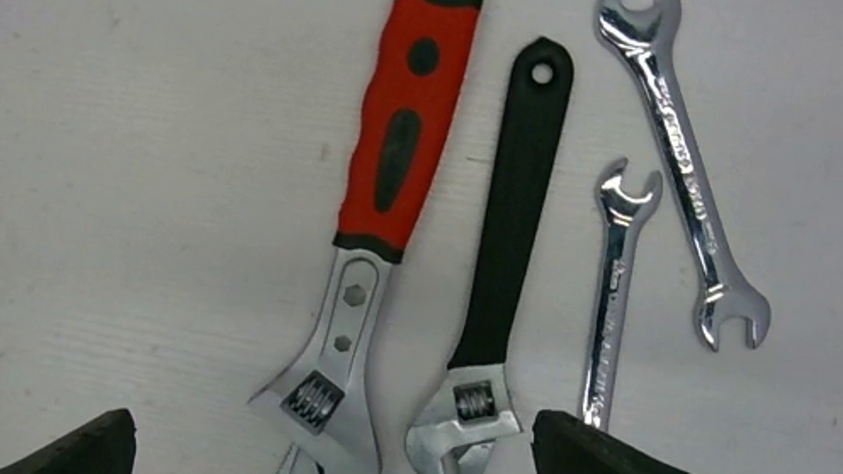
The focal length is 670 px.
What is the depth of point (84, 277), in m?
0.289
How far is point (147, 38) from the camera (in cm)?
27.1
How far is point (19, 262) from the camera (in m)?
0.290
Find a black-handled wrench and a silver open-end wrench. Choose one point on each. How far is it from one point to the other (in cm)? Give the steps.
Black-handled wrench: at (464, 417), depth: about 27.8 cm
Silver open-end wrench: at (639, 38), depth: about 25.7 cm
Gap across the image: about 16.3 cm
Depth gap = 27.8 - 25.7 = 2.1 cm
Total distance = sqrt(gap across the image^2 + depth gap^2) = sqrt(16.3^2 + 2.1^2) = 16.4 cm
